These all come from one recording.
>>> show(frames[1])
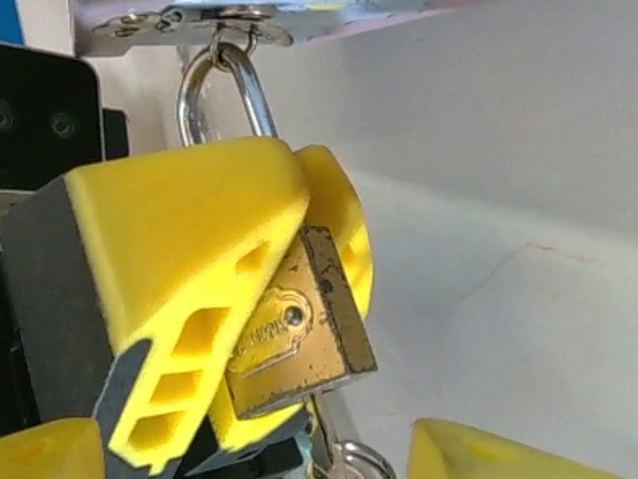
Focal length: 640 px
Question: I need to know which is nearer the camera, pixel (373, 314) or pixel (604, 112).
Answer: Pixel (604, 112) is closer.

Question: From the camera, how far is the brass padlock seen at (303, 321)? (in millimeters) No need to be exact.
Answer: Approximately 103 mm.

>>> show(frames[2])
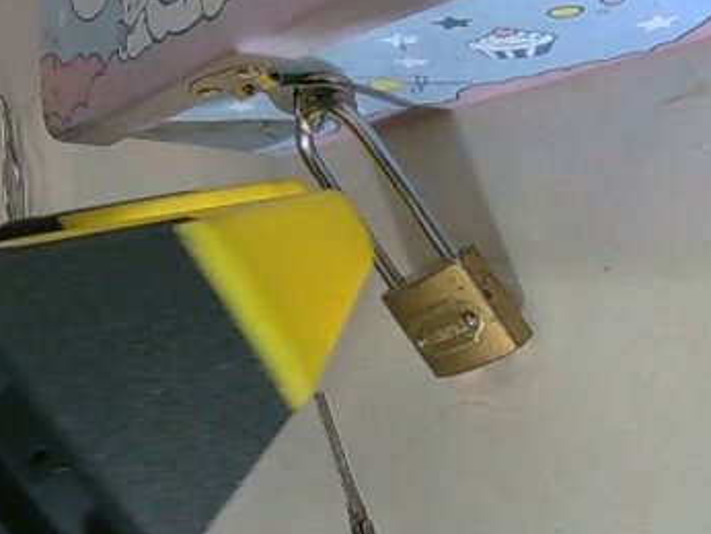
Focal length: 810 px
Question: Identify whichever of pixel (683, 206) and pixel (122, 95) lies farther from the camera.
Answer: Pixel (122, 95).

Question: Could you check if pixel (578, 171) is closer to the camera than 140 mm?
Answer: Nope.

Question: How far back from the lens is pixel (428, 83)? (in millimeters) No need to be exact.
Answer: It's 183 mm away.

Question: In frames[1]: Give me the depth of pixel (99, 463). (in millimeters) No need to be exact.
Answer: It's 91 mm away.

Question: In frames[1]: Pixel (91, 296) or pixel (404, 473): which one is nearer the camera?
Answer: Pixel (91, 296) is closer.

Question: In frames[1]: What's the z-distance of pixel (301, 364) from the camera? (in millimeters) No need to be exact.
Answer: Its depth is about 104 mm.

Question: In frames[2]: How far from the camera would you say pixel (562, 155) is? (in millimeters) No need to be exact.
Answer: Close to 182 mm.

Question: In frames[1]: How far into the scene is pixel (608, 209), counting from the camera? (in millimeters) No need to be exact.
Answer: Its depth is about 122 mm.

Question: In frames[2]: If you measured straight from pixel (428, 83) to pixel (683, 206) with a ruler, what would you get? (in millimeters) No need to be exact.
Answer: About 62 mm, straight-line.

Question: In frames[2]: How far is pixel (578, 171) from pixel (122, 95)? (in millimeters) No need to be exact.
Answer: Approximately 106 mm.

